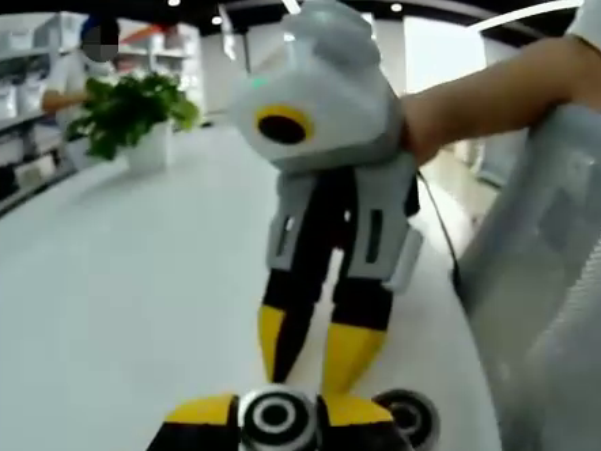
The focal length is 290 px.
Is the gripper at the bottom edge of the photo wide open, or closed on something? It is closed on a round black and silver object.
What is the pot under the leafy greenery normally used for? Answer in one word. Planting
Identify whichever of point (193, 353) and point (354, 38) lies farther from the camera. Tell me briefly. Of point (193, 353) and point (354, 38), the more distant from the viewpoint is point (193, 353).
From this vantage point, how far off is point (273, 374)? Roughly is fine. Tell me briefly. Point (273, 374) has a depth from the camera of 14 centimeters.
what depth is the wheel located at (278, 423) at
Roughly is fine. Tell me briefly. The estimated depth of the wheel located at (278, 423) from the camera is 11 centimeters.
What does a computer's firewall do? Blocks unwanted network traffic
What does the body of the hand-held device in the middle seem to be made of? Hard plastic
